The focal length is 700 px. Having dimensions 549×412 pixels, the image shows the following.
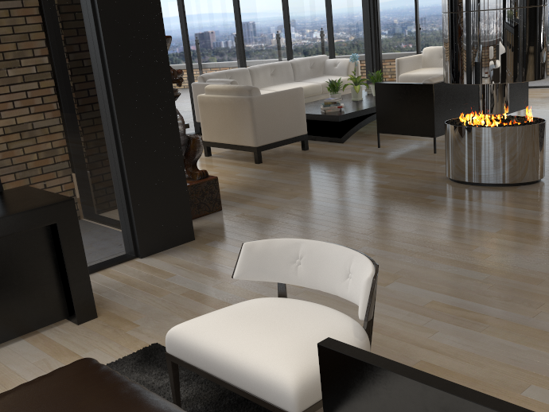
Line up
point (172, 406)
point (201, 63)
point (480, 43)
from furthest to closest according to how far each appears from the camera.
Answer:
1. point (201, 63)
2. point (480, 43)
3. point (172, 406)

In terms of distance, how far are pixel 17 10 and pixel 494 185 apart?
4.00 m

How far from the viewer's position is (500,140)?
19.5 feet

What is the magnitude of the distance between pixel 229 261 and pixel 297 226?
0.83 meters

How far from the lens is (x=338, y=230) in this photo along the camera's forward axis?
5353mm

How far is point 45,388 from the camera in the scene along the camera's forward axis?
2449mm

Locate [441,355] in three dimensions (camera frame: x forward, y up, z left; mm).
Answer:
(3326, -720, -808)

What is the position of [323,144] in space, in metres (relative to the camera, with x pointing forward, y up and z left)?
(8.70, 0.76, -0.61)

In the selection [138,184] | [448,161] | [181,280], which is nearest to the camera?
[181,280]

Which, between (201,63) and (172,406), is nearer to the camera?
(172,406)

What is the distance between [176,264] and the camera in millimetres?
4978

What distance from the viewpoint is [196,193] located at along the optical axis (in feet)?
19.7

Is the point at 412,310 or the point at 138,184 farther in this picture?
the point at 138,184

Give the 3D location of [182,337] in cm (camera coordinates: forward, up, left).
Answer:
(287, -54, 37)

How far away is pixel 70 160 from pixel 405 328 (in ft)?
8.37

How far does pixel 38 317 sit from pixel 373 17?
9773mm

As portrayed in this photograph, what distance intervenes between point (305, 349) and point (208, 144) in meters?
6.15

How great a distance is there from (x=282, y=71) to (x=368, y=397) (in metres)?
9.32

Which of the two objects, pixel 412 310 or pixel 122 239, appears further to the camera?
pixel 122 239

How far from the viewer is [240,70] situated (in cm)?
1033

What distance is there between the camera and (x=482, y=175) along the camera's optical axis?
20.0 feet

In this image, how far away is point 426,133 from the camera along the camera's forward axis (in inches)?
300

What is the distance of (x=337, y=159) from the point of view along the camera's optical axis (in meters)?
7.78
